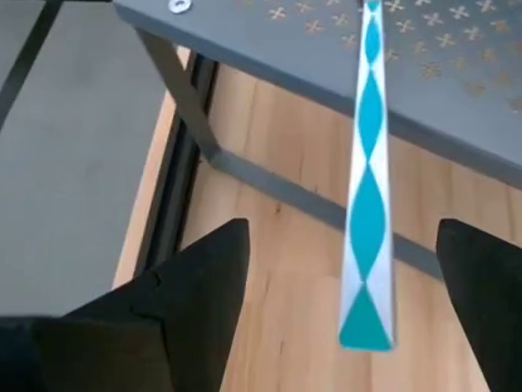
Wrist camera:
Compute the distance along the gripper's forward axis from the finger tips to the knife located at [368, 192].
1 centimeter
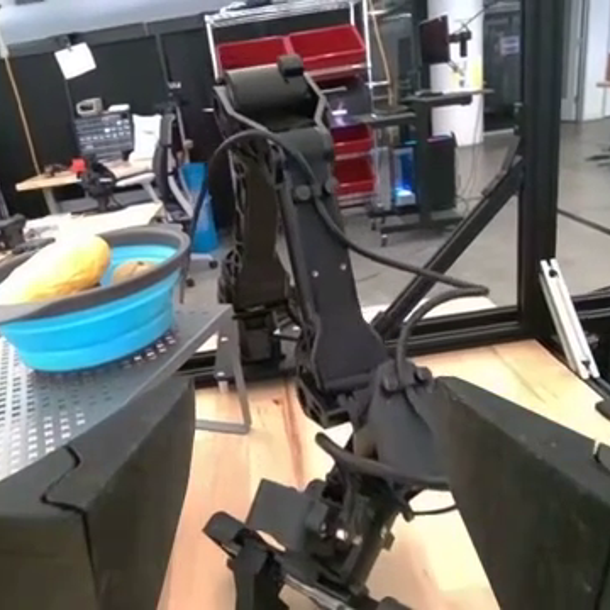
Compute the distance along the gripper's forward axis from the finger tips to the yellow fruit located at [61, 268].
35 centimeters
